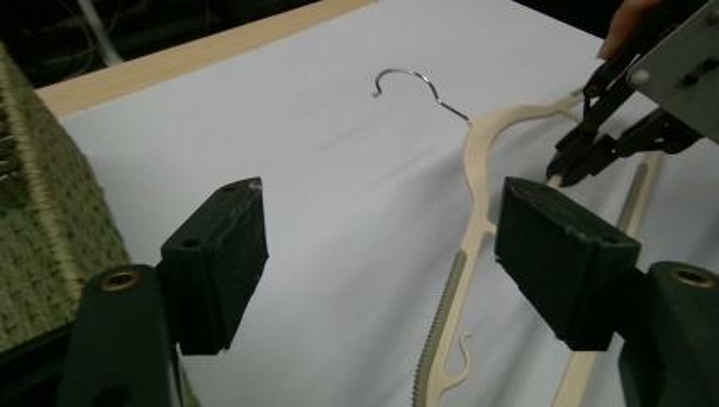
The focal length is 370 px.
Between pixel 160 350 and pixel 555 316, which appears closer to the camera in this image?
pixel 160 350

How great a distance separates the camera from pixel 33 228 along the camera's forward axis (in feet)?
0.897

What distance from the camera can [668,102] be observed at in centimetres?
16.0

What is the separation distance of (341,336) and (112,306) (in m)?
0.191

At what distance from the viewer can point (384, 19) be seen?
0.528 metres

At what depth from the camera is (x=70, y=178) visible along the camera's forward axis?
214 mm

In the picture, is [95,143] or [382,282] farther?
[95,143]

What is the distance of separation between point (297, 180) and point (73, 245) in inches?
7.40

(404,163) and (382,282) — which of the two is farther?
(404,163)

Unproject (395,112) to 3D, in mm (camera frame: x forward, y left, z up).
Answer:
(388, -40, 95)

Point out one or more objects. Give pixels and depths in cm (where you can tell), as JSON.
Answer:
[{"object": "metal hook", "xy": [423, 77], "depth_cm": 43.1}, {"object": "hanger", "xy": [477, 178]}]

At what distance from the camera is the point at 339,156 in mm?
341

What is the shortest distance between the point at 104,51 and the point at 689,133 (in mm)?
1713

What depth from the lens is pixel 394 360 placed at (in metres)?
0.229

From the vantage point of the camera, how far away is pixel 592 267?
7.1 cm

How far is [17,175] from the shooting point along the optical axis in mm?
303

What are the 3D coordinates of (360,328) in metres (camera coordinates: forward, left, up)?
(0.241, -0.002, -0.082)

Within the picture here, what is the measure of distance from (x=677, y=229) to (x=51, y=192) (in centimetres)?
43.6
